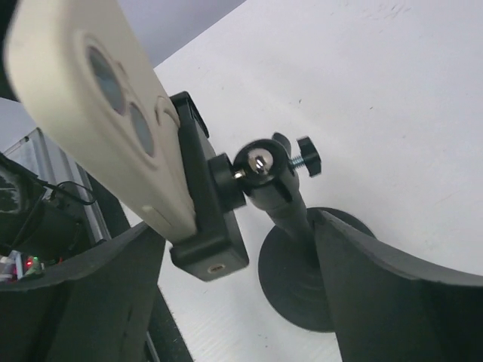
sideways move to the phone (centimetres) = left by 3
